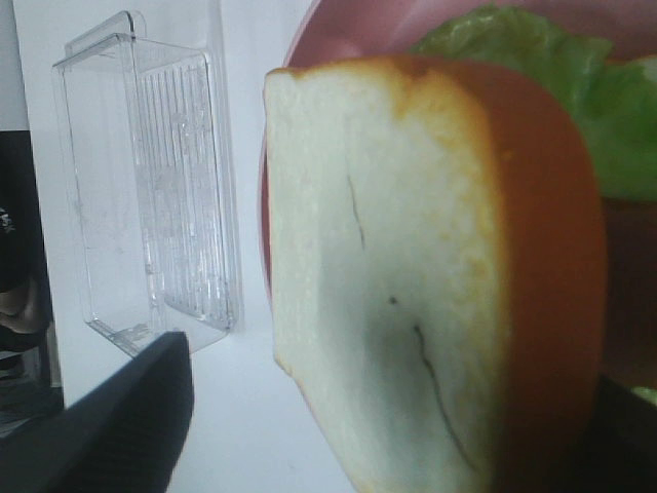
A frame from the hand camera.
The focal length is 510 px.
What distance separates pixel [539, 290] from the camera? ~6.8 cm
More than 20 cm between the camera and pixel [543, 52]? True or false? false
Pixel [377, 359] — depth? ~9.9 cm
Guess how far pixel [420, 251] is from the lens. ~8.3 cm
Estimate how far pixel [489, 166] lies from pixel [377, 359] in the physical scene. ~4.6 cm
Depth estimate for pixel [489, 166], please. ~7.0 cm
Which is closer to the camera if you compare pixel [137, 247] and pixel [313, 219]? pixel [313, 219]
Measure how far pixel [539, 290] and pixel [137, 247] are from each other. ~40.4 cm
